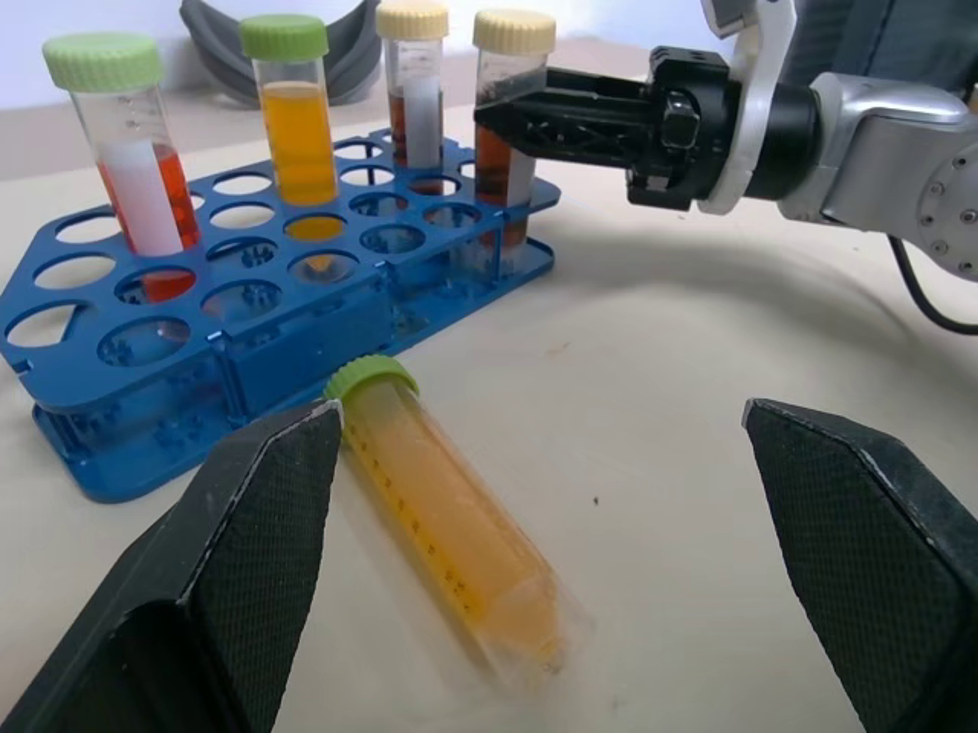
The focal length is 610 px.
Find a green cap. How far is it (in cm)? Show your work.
Pixel: (367, 373)
Edge pixels: (329, 380), (408, 372)
Apparent size = √((408 − 329)² + (380 − 372)²) = 79 px
Actual size ≈ 2.8 cm
Depth = focal length × actual size ÷ apparent size = 610 × 2.8 ÷ 79 = 21.6 cm
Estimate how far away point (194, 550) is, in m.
0.061
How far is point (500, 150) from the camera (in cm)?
27.5
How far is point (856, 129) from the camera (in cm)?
24.4
